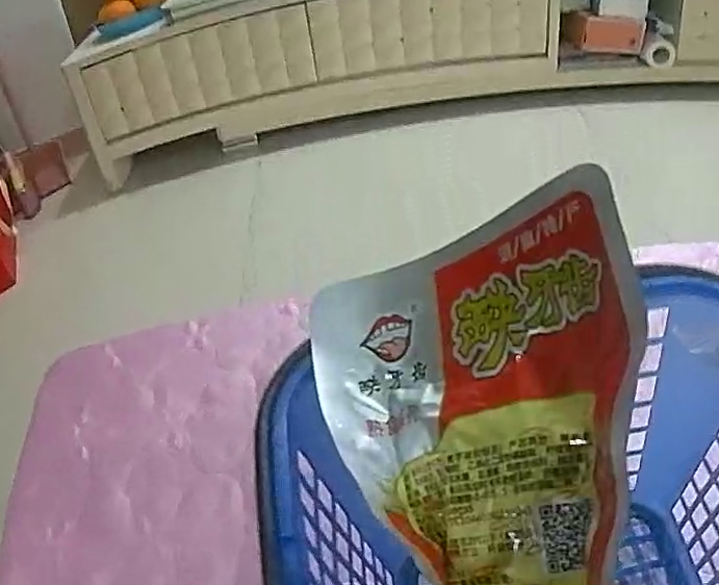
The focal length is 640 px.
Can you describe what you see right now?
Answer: A silver, red and yellow snack packet with Chinese writing is above a blue plastic basket on a pink mat, with a long pale cabinet in the background.
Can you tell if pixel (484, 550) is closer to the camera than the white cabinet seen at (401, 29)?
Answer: Yep
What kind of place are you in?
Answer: You are in a room with a pale floor, part of which is covered by a pink mat.
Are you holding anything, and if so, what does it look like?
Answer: Seemingly a shiny packet, though no gripper is visible.
